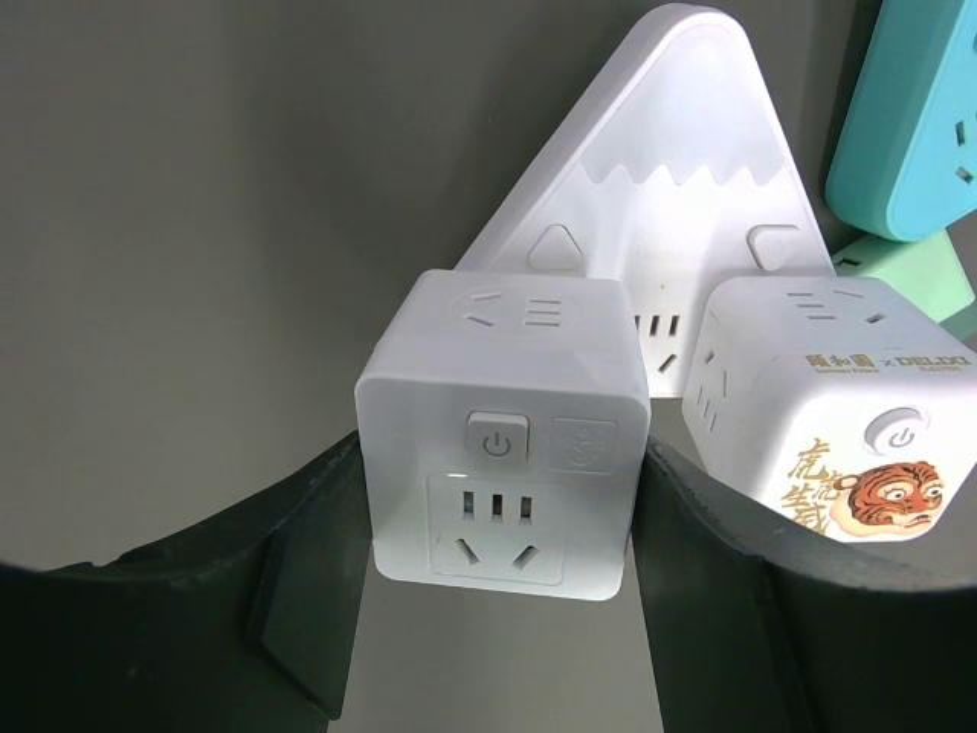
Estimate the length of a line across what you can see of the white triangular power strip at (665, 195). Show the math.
Actual span ≈ 7.2 cm
Edges: (565, 121), (764, 269)
Apparent span = √((764 - 565)² + (269 - 121)²) = 248 px
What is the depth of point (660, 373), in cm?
19.1
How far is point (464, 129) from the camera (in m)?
0.194
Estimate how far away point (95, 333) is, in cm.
20.8
